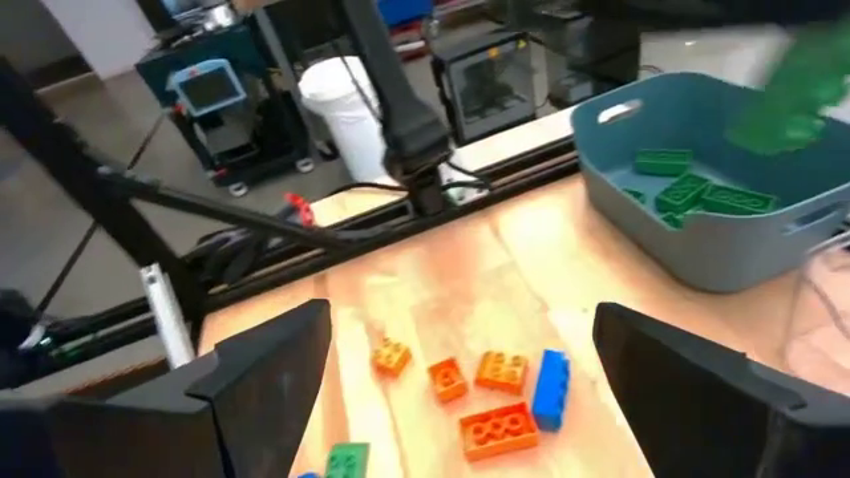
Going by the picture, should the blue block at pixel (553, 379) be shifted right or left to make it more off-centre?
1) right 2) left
1
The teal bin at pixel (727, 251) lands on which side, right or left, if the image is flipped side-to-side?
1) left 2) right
1
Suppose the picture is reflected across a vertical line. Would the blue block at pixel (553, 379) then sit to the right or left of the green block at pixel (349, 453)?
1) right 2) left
2
